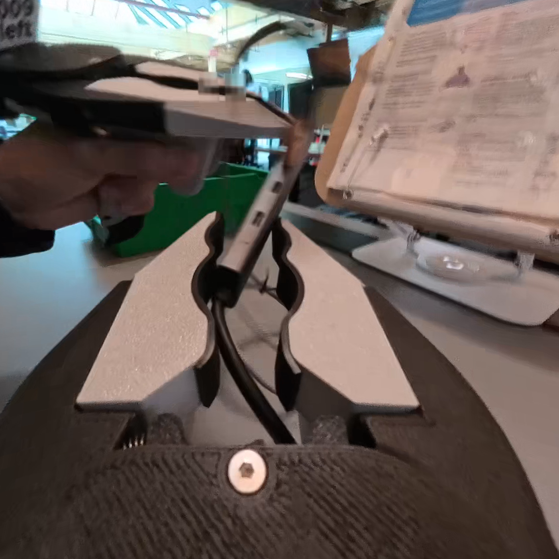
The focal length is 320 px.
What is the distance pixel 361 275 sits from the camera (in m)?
0.44

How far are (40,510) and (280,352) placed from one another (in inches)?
1.99

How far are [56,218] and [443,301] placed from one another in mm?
387

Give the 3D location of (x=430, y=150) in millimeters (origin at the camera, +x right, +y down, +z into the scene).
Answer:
(161, -143, 353)

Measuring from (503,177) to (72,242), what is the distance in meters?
0.57

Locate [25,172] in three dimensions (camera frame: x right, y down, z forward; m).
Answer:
(-0.142, -0.060, 0.160)

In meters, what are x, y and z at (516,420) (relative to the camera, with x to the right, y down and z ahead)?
(0.158, 0.093, 0.246)

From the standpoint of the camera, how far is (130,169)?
166mm

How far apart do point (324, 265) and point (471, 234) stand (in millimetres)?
278

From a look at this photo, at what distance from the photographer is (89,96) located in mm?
128

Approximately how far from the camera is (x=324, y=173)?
434mm

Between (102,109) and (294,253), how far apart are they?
11.2 cm

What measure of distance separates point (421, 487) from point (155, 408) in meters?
0.05

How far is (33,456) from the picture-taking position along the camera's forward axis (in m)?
0.05

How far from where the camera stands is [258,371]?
266 millimetres

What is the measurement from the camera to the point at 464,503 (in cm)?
5.7

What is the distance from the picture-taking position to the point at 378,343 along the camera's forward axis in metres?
0.08

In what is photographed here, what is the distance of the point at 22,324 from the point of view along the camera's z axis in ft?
0.97
